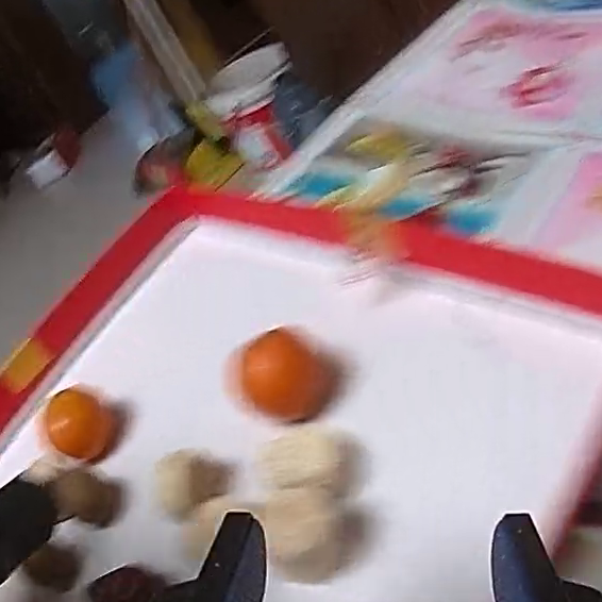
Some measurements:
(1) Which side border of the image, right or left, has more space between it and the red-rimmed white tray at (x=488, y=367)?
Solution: left
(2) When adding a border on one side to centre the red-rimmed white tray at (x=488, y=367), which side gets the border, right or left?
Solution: right
